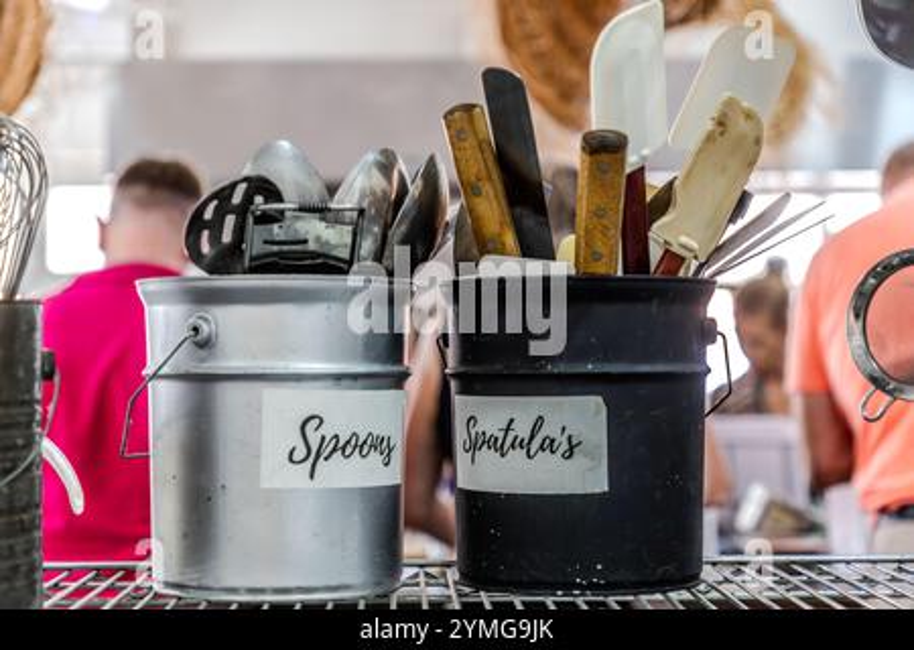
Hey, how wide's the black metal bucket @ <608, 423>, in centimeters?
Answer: 16.2 centimeters
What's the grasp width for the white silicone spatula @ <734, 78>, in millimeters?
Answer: 63 millimeters
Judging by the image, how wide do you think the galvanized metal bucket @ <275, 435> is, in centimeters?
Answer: 15.8 centimeters
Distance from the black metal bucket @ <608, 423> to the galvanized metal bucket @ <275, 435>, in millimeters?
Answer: 215 millimeters
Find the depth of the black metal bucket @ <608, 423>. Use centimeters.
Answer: 129.1 centimeters
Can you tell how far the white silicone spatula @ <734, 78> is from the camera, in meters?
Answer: 1.396 meters
